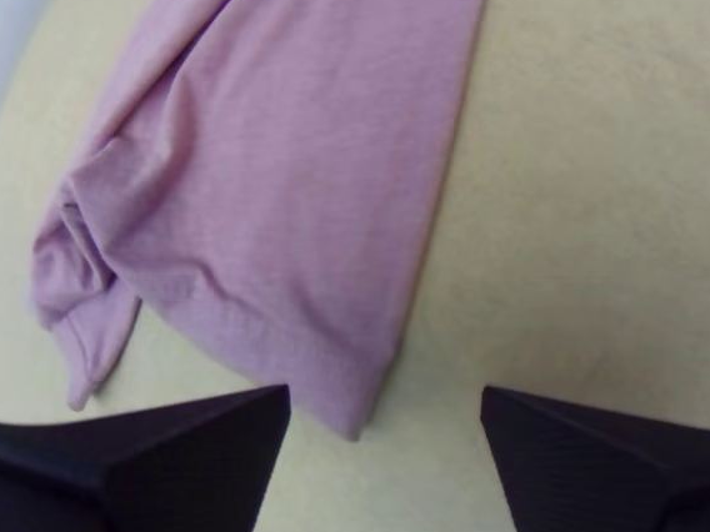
Of point (381, 40) and point (565, 435), the one with the larger depth is point (381, 40).
The actual distance between point (228, 426) and point (381, 40) is close to 14.1 centimetres.
The camera is separated from point (228, 426) by 7.2 centimetres.
Of point (259, 356) and point (619, 54), the one in front from the camera's view is point (619, 54).
